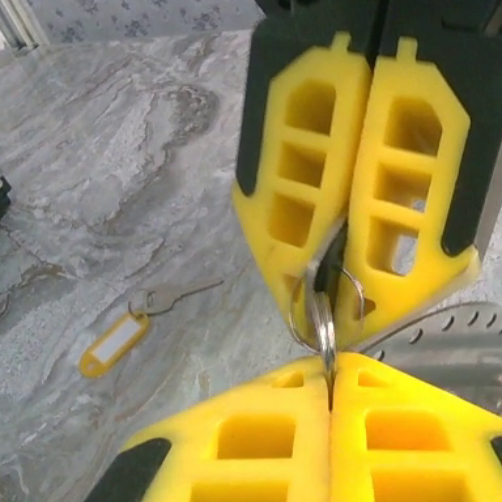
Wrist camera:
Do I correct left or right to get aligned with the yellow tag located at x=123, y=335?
Left, that's it.
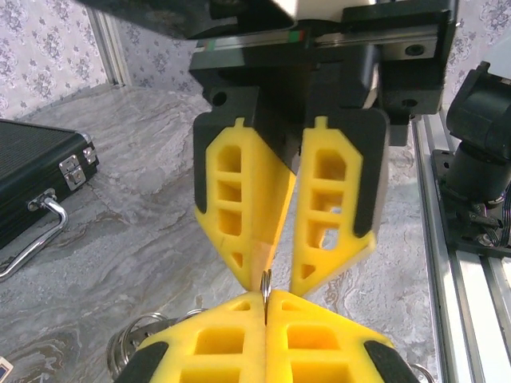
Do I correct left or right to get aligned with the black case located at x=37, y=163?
Left, that's it.
